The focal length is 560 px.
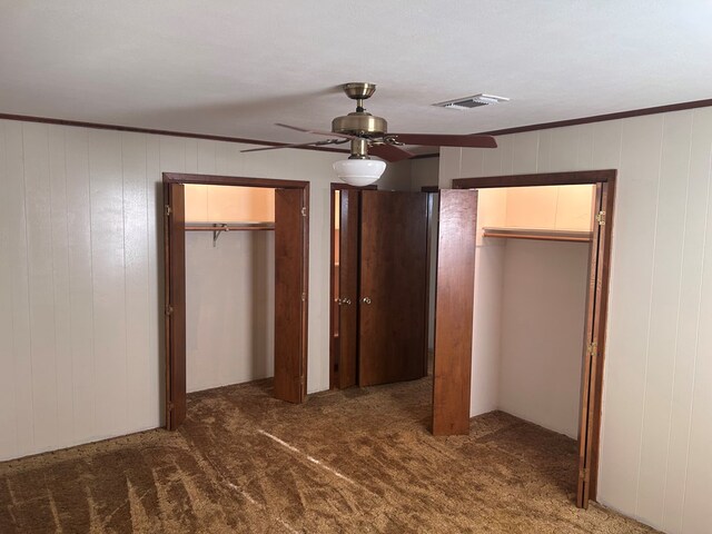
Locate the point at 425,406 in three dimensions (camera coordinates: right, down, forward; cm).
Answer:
(61, 123, 493)

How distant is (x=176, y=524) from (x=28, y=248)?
2.04 m

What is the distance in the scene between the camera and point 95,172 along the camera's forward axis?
392 centimetres

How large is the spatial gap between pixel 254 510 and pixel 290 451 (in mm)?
773

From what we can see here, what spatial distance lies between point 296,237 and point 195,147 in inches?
43.8

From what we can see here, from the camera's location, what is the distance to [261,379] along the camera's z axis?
18.6ft

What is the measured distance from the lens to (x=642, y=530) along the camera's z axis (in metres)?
3.10

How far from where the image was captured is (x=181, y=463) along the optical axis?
3.77 meters

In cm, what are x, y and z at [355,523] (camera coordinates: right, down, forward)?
(0, 142, 310)

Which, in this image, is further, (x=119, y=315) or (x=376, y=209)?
(x=376, y=209)

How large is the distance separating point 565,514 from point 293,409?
7.74 feet

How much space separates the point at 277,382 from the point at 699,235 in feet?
11.6

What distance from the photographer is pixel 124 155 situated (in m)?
4.02

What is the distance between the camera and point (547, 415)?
448 cm

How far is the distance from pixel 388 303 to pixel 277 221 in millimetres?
1366

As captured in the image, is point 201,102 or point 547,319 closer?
point 201,102

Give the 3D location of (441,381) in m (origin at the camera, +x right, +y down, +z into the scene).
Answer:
(0.64, 0.86, 4.23)

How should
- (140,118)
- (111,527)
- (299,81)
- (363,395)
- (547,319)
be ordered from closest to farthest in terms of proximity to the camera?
1. (299,81)
2. (111,527)
3. (140,118)
4. (547,319)
5. (363,395)

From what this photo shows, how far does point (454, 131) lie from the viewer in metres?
3.86

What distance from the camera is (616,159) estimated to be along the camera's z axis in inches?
126

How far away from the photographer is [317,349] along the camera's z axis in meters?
5.29

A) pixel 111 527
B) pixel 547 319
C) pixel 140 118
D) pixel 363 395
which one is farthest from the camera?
pixel 363 395
